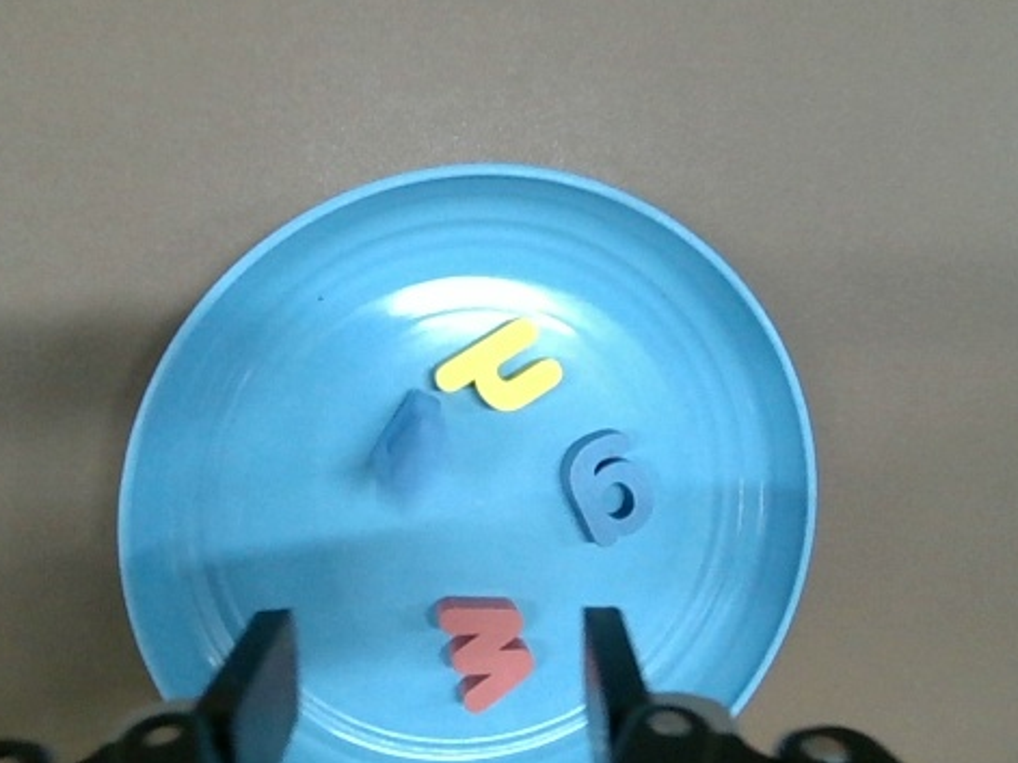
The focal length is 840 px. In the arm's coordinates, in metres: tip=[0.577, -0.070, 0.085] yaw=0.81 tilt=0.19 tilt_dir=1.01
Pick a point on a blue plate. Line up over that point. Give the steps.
Blue plate: at (260, 502)
Where the gripper would land: (400, 518)
Gap right in the picture ≈ -0.039 m
Gap up in the picture ≈ 0.008 m
Picture right, in the arm's axes = (cos(yaw), sin(yaw)) = (cos(0.81), sin(0.81)) = (0.689, 0.724)
Picture up, in the arm's axes = (-sin(yaw), cos(yaw)) = (-0.724, 0.689)
Move = gap right × picture right + gap up × picture up = -0.039 × (0.689, 0.724) + 0.008 × (-0.724, 0.689) = (-0.033, -0.023) m
Target = tip + move = (0.577, -0.070) + (-0.033, -0.023) = (0.544, -0.093) m
Distance to move = √((-0.033)² + (-0.023)²) = 0.040 m
Lined up before moving (within 0.02 m)? 0.040 ≥ 0.02, so no
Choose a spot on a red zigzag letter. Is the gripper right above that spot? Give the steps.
Red zigzag letter: at (491, 653)
Where the gripper would land: (400, 518)
Gap right in the picture ≈ 0.026 m
Gap up in the picture ≈ -0.042 m
Picture right, in the arm's axes = (cos(yaw), sin(yaw)) = (cos(0.81), sin(0.81)) = (0.689, 0.724)
Picture up, in the arm's axes = (-sin(yaw), cos(yaw)) = (-0.724, 0.689)
Move = gap right × picture right + gap up × picture up = 0.026 × (0.689, 0.724) + (-0.042) × (-0.724, 0.689) = (0.048, -0.010) m
Target = tip + move = (0.577, -0.070) + (0.048, -0.010) = (0.625, -0.080) m
Distance to move = √(0.048² + (-0.010)²) = 0.049 m
Lined up (within 0.02 m)? 0.049 ≥ 0.02, so no
